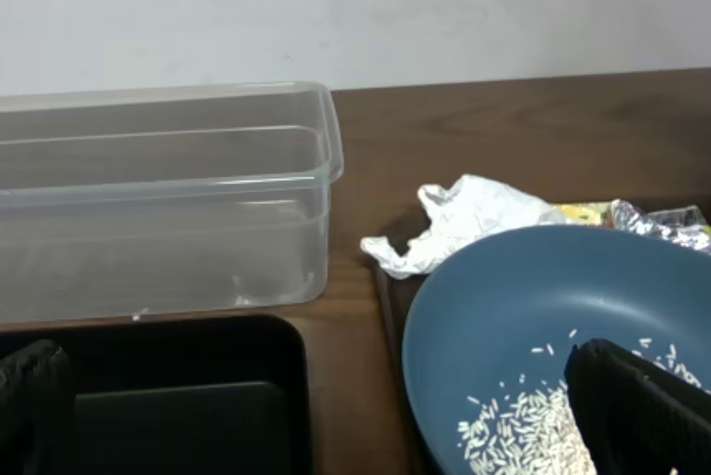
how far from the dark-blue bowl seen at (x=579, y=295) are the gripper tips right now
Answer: around 26.3 centimeters
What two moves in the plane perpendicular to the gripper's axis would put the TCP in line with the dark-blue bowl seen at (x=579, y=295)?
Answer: right 15.1 centimeters and down 12.3 centimeters
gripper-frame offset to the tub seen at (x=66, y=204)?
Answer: left 12.9 centimeters, down 6.0 centimeters and forward 17.1 centimeters
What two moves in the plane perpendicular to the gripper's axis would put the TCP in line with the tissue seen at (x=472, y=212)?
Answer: right 10.4 centimeters and down 10.8 centimeters
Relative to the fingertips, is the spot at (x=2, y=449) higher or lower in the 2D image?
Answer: lower
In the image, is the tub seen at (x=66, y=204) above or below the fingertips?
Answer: above
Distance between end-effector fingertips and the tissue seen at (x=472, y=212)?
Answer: around 29.0 centimeters
